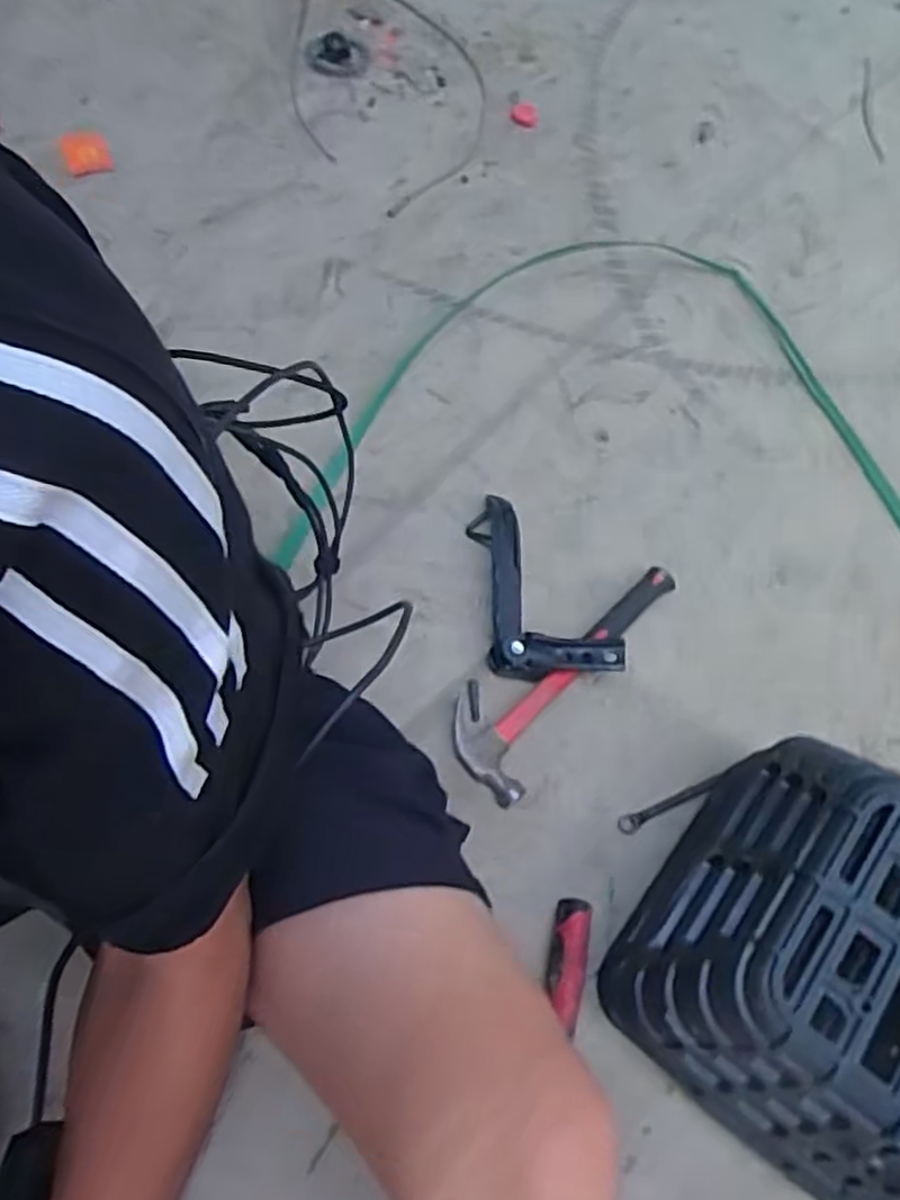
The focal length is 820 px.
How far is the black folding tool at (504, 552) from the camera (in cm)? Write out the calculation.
Edges: (484, 500), (624, 669)
Physical size across the view ≈ 21.3 cm
Apparent size = sqrt((624 - 484)^2 + (669 - 500)^2) = 219 px
Depth = focal length * physical size / apparent size = 820 * 21.3 / 219 = 79.8 cm
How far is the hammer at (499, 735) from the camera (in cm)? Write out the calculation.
Edges: (666, 570), (496, 802)
Physical size across the view ≈ 27.3 cm
Apparent size = sqrt((666 - 496)^2 + (802 - 570)^2) = 288 px
Depth = focal length * physical size / apparent size = 820 * 27.3 / 288 = 77.7 cm
